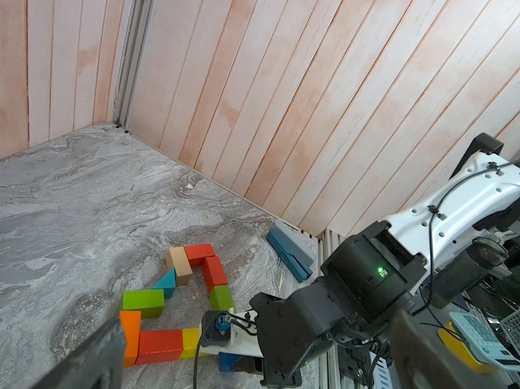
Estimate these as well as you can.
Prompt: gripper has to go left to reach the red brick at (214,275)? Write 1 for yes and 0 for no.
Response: 1

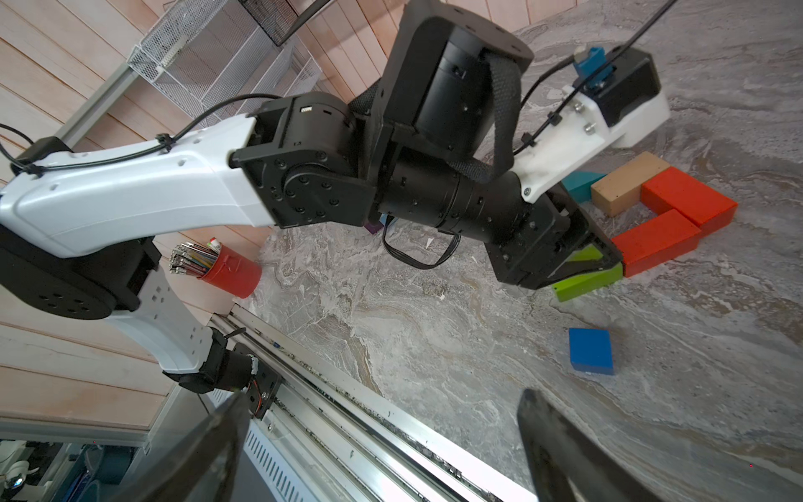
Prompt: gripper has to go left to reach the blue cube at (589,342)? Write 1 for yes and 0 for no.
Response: 0

